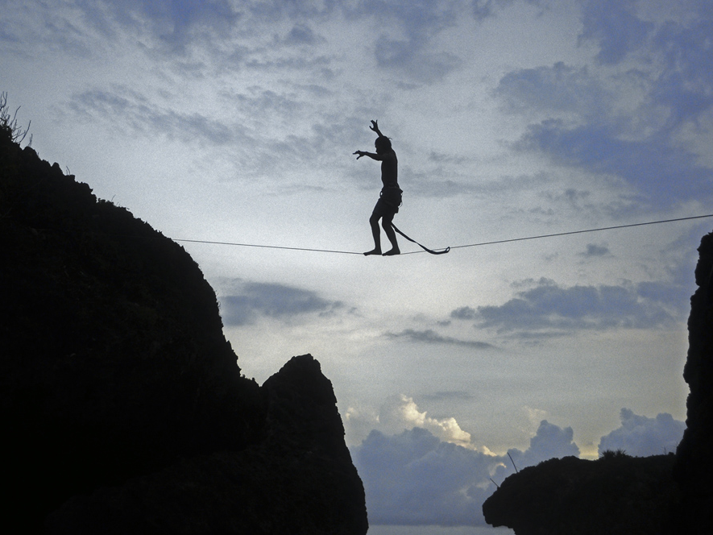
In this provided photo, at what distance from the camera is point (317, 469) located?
22935 millimetres

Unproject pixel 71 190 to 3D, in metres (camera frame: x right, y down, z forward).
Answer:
(-7.41, -2.00, 14.64)

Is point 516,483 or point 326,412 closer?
point 326,412

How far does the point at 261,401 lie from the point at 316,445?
6469 millimetres

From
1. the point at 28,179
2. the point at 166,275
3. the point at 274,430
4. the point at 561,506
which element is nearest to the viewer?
the point at 28,179

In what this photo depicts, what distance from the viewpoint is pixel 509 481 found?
1321 inches

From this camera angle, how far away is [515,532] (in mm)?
32175

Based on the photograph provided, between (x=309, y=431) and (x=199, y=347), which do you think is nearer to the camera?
(x=199, y=347)

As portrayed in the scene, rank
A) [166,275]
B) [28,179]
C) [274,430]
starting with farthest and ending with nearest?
[274,430] > [166,275] > [28,179]

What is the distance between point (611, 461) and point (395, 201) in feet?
75.7

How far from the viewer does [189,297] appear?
16.9 meters

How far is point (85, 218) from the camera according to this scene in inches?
570

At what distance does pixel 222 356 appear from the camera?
1714 cm

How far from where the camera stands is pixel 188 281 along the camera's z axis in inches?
690

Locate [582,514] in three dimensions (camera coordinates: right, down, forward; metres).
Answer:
(10.80, 11.79, 27.20)

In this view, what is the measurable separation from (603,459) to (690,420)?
1500 cm

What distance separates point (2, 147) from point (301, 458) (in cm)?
1576

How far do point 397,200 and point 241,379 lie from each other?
26.1ft

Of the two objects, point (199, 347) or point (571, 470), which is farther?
point (571, 470)

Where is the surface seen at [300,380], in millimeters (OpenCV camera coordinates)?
(-2696, 5403, 27032)

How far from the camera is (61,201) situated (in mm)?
13974

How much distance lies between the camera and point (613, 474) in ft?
91.3

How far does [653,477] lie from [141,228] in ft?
81.1
